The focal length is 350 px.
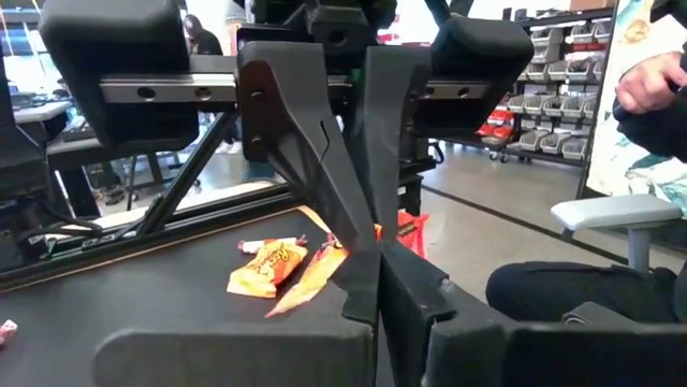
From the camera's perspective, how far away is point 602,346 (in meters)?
0.034

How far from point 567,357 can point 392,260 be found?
53 mm

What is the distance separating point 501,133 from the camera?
351.8cm

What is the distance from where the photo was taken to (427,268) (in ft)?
0.263

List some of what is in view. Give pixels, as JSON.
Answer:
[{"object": "orange packet", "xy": [311, 273]}]

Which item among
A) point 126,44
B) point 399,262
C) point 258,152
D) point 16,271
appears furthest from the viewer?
point 16,271

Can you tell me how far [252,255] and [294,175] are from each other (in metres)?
0.295

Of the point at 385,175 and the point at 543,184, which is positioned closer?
the point at 385,175

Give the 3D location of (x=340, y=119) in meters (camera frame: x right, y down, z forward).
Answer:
(-0.002, -0.036, 0.164)

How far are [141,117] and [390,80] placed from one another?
10.8 centimetres

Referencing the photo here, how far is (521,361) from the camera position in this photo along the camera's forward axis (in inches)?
1.38

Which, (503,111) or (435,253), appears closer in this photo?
(435,253)

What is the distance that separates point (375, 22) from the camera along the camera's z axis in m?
0.152

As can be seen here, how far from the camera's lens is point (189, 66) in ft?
0.449

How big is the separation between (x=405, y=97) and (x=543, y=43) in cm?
351.8

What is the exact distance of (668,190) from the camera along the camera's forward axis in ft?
4.957

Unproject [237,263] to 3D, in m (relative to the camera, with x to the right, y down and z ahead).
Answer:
(-0.124, 0.076, 0.397)

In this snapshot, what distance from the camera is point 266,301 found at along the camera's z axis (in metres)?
0.329
